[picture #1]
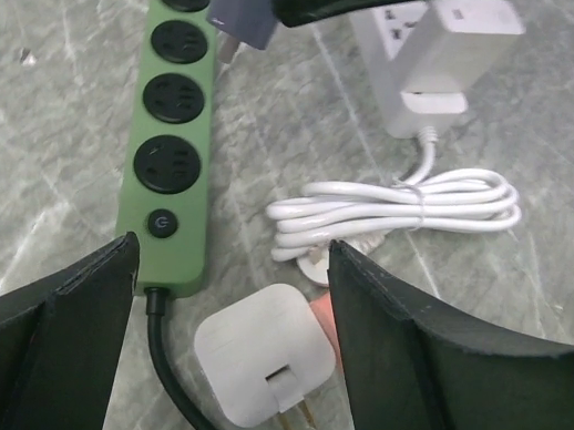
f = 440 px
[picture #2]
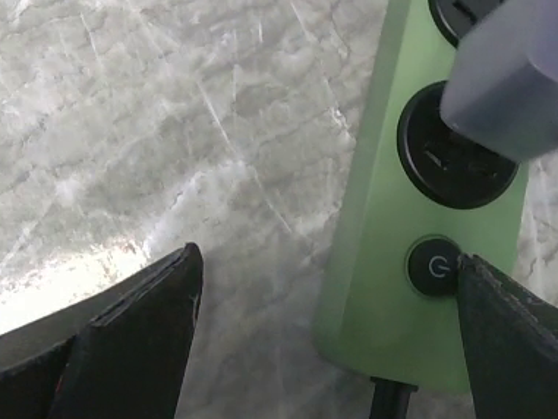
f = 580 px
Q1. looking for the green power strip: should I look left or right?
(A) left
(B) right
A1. (B)

